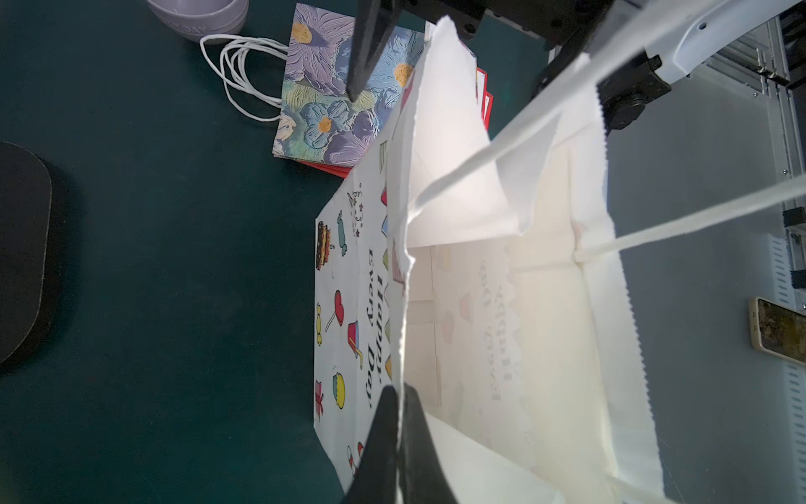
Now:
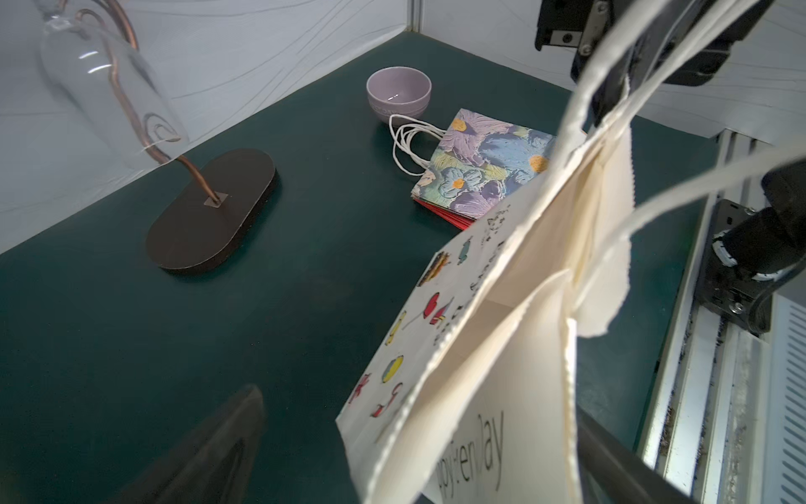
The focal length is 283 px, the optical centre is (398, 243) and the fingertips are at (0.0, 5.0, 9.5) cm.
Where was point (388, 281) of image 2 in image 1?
[283, 266]
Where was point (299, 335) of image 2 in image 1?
[206, 367]
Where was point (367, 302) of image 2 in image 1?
[269, 299]
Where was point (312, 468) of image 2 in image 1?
[279, 465]
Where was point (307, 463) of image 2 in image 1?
[272, 465]
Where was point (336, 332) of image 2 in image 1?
[248, 346]
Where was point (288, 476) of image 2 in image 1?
[259, 483]
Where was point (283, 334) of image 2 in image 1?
[187, 376]
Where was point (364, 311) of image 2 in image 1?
[269, 310]
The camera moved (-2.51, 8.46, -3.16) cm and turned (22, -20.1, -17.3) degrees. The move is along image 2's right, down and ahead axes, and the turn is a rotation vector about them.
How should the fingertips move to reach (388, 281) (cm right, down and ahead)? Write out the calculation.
In image 1: (283, 266)
Lens distortion: small
Corrected for the turn = (283, 266) rotated by (-22, 20.1, 17.3) degrees = (364, 355)
Parallax in y = 355 − 281 = 74 px
Pixels from centre = 355 − 243 = 112 px
Depth = (focal length × move down − pixels from centre × move ahead) ÷ parallax = (283 × 8.46 − 112 × (-3.16)) ÷ 74 = (2394.18 − (-353.92)) ÷ 74 = 2748.1 ÷ 74 = 37.1 cm
Right of the camera ≈ -1.3 cm
Down from the camera ≈ 4.7 cm
From the fingertips = (right, down, depth) − fingertips = (-1.3, 4.7, 37.1) − (0.0, 5.0, 9.5) = (-1.3, -0.3, 27.6) cm
Would the fingertips close on that exact spot? no
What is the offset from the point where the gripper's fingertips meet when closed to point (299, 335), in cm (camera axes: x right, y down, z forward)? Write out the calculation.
In image 1: (206, 367)
Lens distortion: small
Corrected for the turn = (206, 367) rotated by (-22, 20.1, 17.3) degrees = (259, 428)
Parallax in y = 428 − 335 = 93 px
Pixels from centre = 428 − 243 = 185 px
Depth = (focal length × move down − pixels from centre × move ahead) ÷ parallax = (283 × 8.46 − 185 × (-3.16)) ÷ 93 = (2394.18 − (-584.6)) ÷ 93 = 2978.78 ÷ 93 = 32.0 cm
Right of the camera ≈ -11.2 cm
Down from the camera ≈ 9.8 cm
From the fingertips = (right, down, depth) − fingertips = (-11.2, 9.8, 32.0) − (0.0, 5.0, 9.5) = (-11.2, 4.8, 22.5) cm
Would the fingertips close on that exact spot? no
